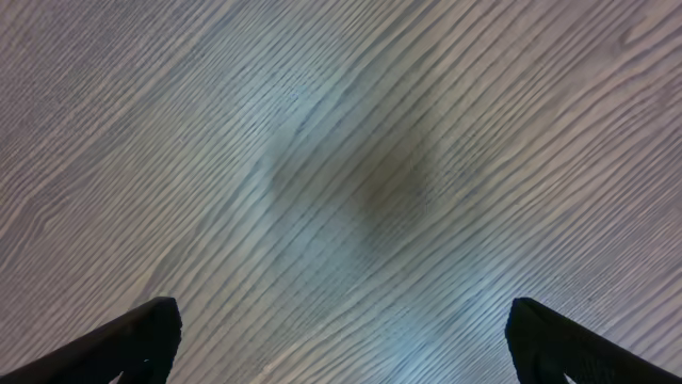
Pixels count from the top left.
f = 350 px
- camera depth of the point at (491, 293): 270 mm
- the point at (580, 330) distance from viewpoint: 72 mm
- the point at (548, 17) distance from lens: 240 mm
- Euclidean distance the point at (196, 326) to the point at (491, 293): 236 mm
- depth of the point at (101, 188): 261 mm
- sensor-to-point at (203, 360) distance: 280 mm
